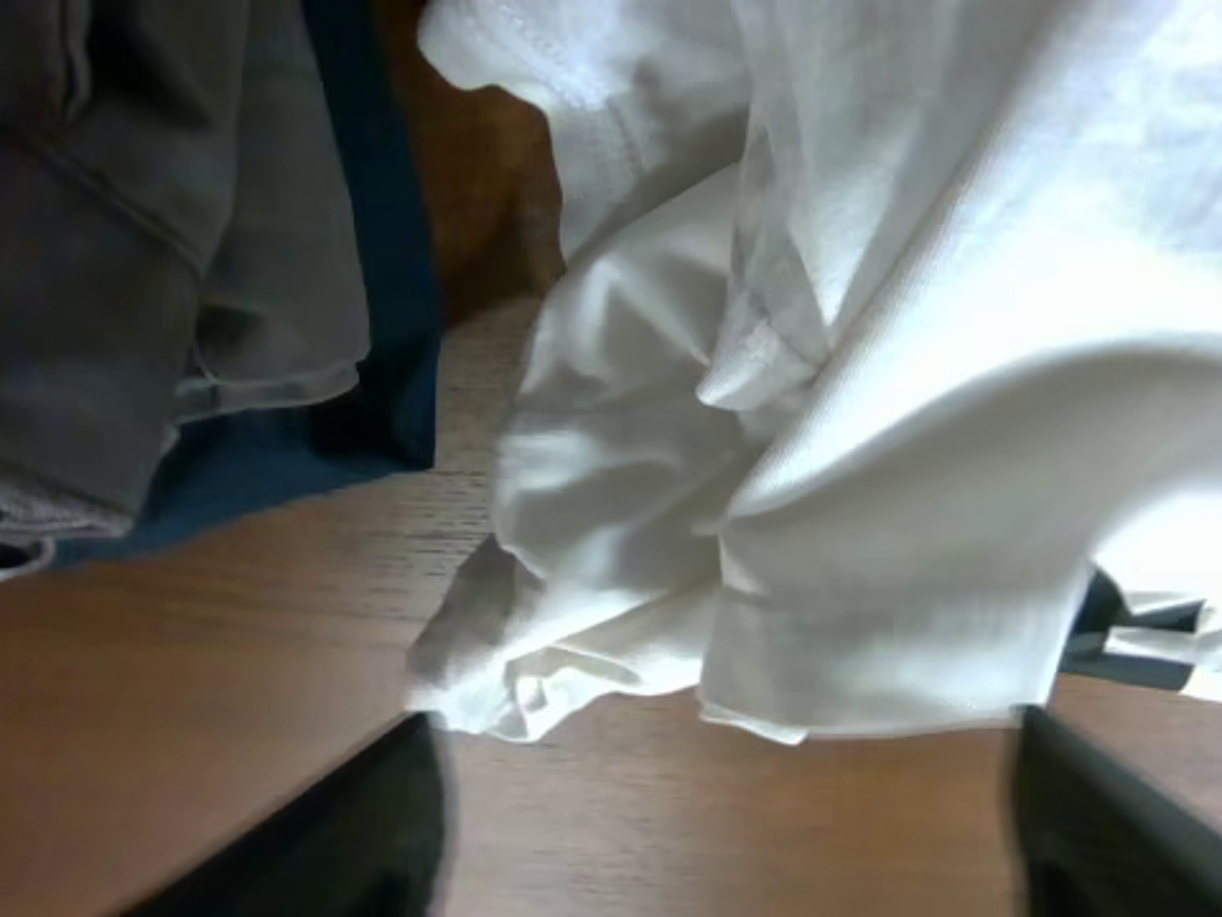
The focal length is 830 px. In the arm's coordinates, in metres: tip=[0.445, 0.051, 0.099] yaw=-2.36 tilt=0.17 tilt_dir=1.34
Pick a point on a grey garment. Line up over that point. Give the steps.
Grey garment: pixel (95, 227)
Where the gripper would land: (771, 505)
Error right in the image ≈ -0.082 m
Error up in the image ≈ 0.049 m
Image right, in the arm's axes = (cos(yaw), sin(yaw)) = (cos(-2.36), sin(-2.36)) = (-0.710, -0.704)
Image up, in the arm's axes = (-sin(yaw), cos(yaw)) = (0.704, -0.710)
Move = error right · image right + error up · image up = -0.082 · (-0.710, -0.704) + 0.049 · (0.704, -0.710) = (0.093, 0.023) m
Target = tip + move = (0.445, 0.051) + (0.093, 0.023) = (0.538, 0.074) m
Distance to move = √(0.093² + 0.023²) = 0.096 m
Lined up before the move (within 0.02 m)? 0.096 ≥ 0.02, so no
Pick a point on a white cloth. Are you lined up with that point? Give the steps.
White cloth: pixel (1078, 304)
Where the gripper would land: (771, 505)
Error right in the image ≈ 0.043 m
Error up in the image ≈ 0.036 m
Image right, in the arm's axes = (cos(yaw), sin(yaw)) = (cos(-2.36), sin(-2.36)) = (-0.710, -0.704)
Image up, in the arm's axes = (-sin(yaw), cos(yaw)) = (0.704, -0.710)
Move = error right · image right + error up · image up = 0.043 · (-0.710, -0.704) + 0.036 · (0.704, -0.710) = (-0.005, -0.056) m
Target = tip + move = (0.445, 0.051) + (-0.005, -0.056) = (0.440, -0.005) m
Distance to move = √((-0.005)² + (-0.056)²) = 0.056 m
Lined up (within 0.02 m)? 0.056 ≥ 0.02, so no
